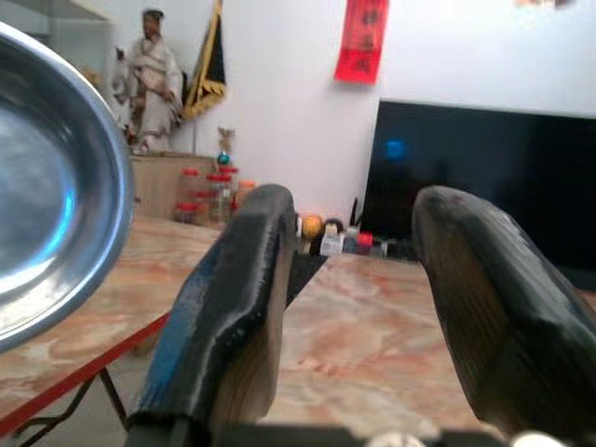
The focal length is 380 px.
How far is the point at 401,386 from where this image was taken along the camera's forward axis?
1.274 feet

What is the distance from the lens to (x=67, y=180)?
8.69 inches

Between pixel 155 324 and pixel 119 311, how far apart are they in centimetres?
5.4

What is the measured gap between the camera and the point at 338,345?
1.528 ft

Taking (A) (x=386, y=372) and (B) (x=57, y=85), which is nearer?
(B) (x=57, y=85)

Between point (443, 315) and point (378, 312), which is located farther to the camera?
point (378, 312)

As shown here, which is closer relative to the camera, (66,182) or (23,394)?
(66,182)

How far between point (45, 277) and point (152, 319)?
297 mm

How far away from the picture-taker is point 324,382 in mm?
385

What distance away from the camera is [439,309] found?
86 millimetres

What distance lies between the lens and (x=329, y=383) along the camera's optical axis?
1.260 feet

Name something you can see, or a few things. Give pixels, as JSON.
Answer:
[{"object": "dark screen", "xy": [475, 177]}]

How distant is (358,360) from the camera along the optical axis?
0.433m

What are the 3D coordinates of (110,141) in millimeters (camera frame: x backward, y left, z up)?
(-216, 106, 45)

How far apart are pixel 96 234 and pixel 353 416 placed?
0.264m

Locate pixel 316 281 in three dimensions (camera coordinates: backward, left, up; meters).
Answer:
(-0.708, -0.037, -0.116)

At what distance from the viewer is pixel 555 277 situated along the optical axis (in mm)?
61

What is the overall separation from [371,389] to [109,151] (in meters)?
0.322
